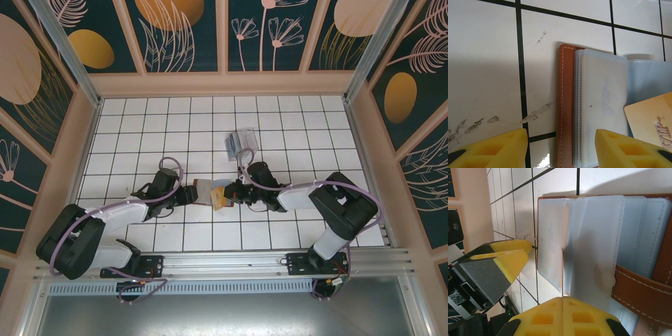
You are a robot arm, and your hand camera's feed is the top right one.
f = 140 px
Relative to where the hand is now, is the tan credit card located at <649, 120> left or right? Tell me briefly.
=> Confirmed: right.
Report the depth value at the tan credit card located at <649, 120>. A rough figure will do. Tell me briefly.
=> Estimated at 13 cm.
